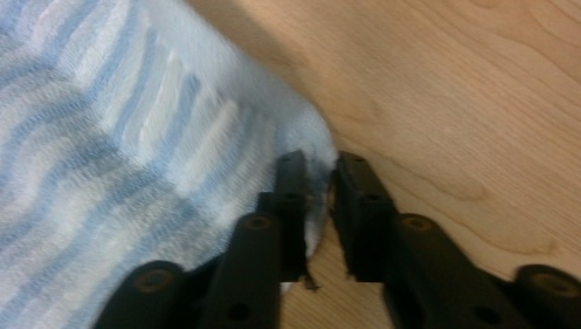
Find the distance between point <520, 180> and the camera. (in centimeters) about 11.0 centimeters
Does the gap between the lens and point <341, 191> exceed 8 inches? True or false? false
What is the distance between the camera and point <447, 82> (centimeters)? about 10.7 centimeters
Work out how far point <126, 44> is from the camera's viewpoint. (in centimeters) about 9.2 centimeters
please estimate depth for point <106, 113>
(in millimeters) about 96 millimeters
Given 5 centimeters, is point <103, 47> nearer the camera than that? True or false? false
